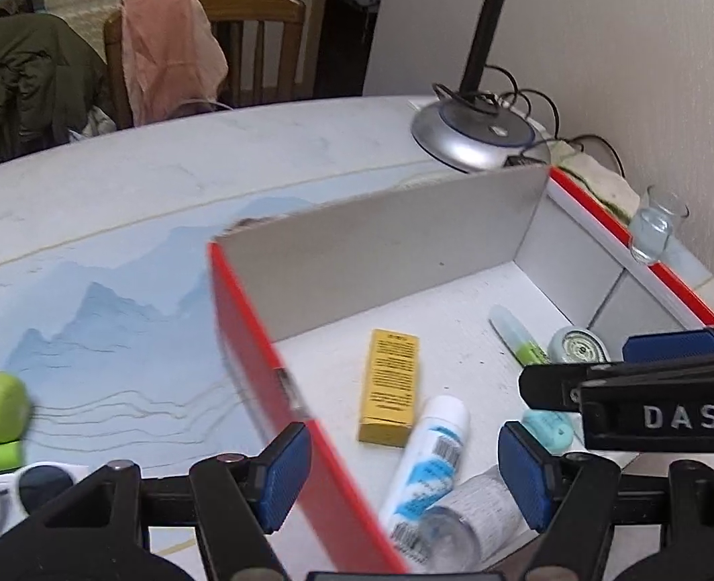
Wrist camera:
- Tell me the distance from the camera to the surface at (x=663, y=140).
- 57.9 cm.
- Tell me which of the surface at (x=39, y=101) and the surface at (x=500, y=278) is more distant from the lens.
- That would be the surface at (x=39, y=101).
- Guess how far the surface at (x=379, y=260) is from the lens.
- About 35.3 cm.
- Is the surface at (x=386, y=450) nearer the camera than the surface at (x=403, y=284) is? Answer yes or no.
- yes
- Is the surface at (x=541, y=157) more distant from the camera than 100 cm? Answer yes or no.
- no
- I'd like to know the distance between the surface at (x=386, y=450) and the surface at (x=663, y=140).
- approx 57.7 cm
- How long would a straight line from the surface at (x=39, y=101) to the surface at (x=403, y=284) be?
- Around 102.4 cm.
